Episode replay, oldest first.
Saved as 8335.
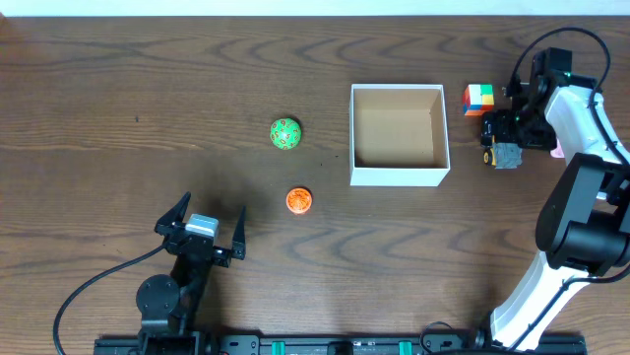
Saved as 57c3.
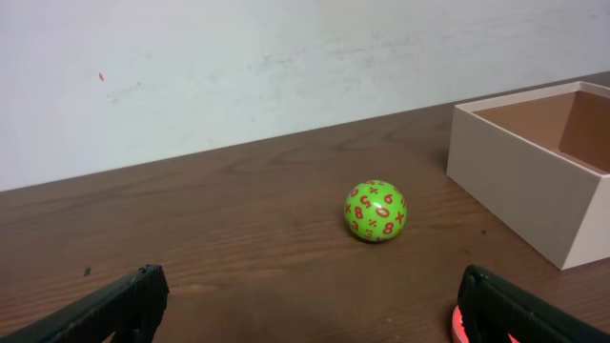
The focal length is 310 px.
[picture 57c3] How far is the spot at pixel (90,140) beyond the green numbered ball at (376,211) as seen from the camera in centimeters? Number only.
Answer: 24.3
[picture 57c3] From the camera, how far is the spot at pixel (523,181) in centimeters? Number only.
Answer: 30.2
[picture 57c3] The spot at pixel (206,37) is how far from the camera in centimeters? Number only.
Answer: 51.0
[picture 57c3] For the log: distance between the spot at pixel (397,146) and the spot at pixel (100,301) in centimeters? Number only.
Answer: 50.8
